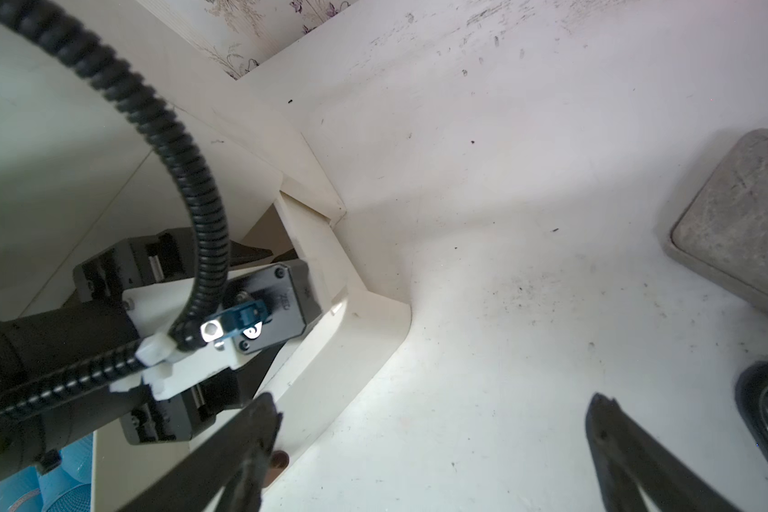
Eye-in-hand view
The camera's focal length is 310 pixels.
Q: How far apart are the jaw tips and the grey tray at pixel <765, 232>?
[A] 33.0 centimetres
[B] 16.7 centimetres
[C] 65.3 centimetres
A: B
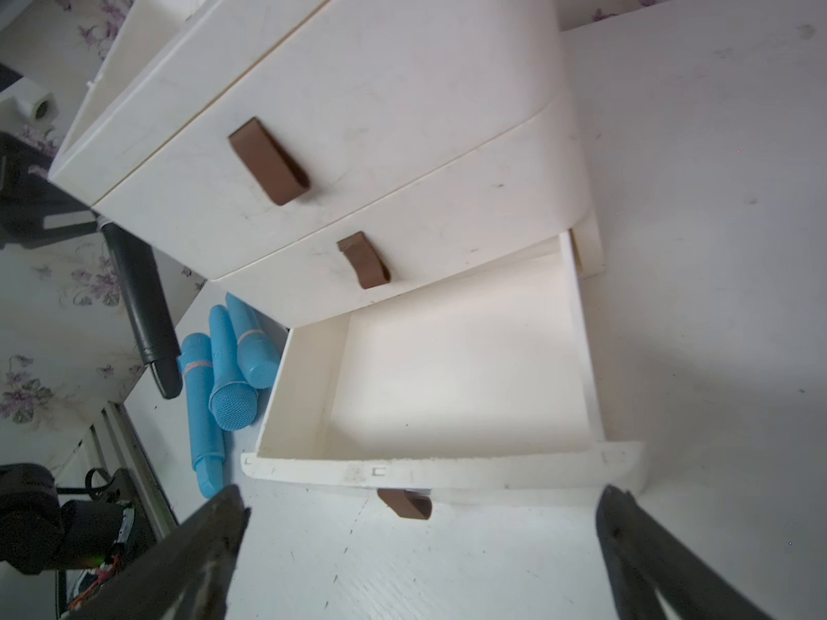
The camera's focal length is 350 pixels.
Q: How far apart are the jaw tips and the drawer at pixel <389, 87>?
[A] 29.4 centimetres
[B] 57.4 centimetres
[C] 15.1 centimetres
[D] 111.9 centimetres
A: C
